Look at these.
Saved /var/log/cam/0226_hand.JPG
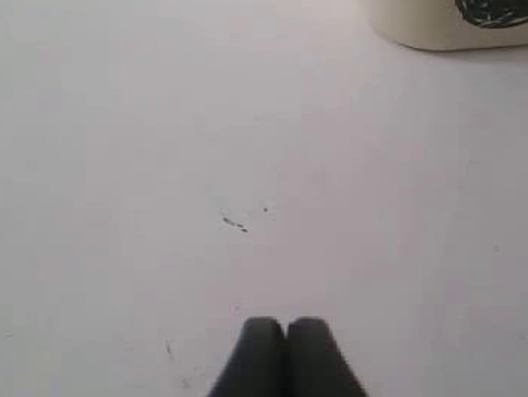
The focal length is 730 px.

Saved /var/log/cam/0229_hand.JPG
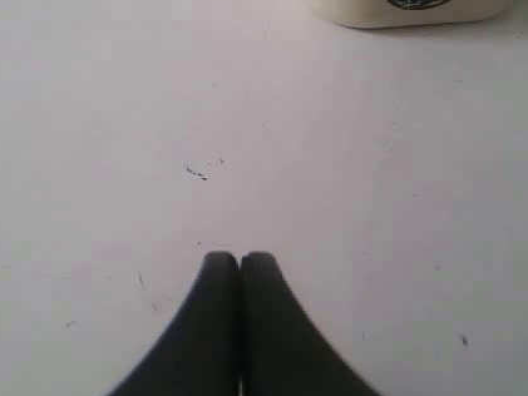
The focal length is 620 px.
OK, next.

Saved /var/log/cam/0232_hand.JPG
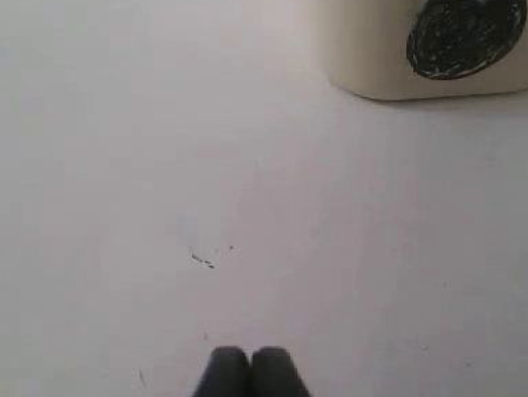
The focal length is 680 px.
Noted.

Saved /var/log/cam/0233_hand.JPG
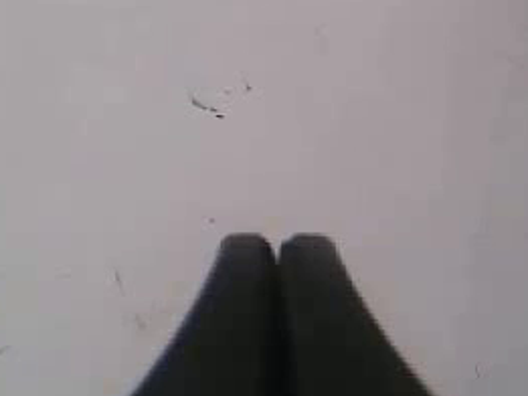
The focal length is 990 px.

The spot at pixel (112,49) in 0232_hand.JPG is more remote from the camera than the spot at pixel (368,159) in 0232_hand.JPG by ninety millimetres.
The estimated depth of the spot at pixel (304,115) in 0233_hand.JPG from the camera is three hundred thirty millimetres.
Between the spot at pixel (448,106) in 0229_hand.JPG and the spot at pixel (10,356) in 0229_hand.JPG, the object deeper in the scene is the spot at pixel (448,106) in 0229_hand.JPG.
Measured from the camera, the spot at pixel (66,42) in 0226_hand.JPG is four hundred twenty-five millimetres away.
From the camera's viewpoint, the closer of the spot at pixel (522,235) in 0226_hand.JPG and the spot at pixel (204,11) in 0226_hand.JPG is the spot at pixel (522,235) in 0226_hand.JPG.
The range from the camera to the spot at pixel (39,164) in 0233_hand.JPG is three hundred eighteen millimetres.
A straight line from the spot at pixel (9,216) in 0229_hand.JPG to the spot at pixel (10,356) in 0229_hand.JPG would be seventy-five millimetres long.
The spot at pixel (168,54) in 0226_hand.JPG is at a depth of four hundred thirteen millimetres.
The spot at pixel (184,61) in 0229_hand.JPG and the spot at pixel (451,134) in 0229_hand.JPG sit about one hundred sixty-four millimetres from each other.
